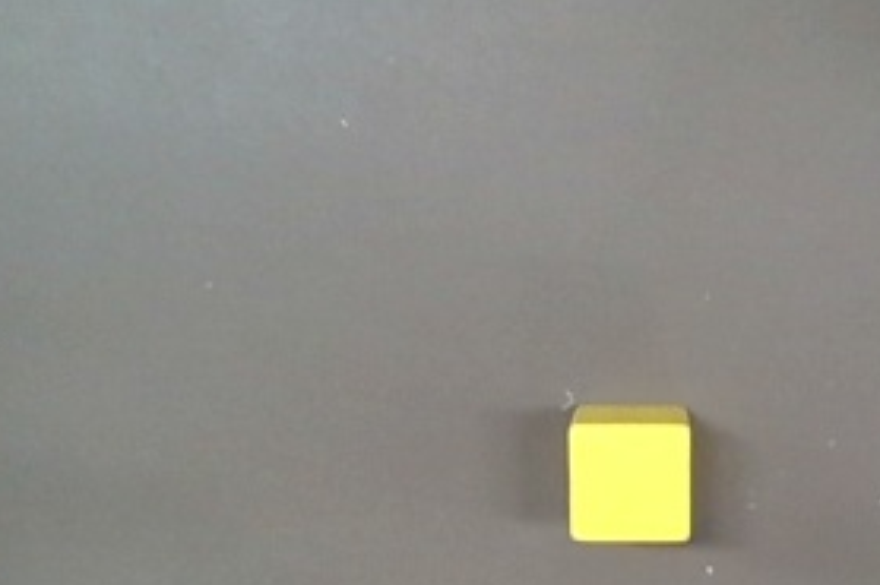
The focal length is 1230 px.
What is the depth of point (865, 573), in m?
0.552
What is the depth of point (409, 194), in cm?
54.0
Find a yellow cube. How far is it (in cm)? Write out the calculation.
Position in the image: (628, 447)
Edge pixels: (631, 406), (631, 542)
Apparent size = 542 − 406 = 136 px
True size ≈ 5.6 cm
Distance from the camera = focal length × true size ÷ apparent size = 1230 × 5.6 ÷ 136 = 50.6 cm
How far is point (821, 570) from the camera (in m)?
0.553
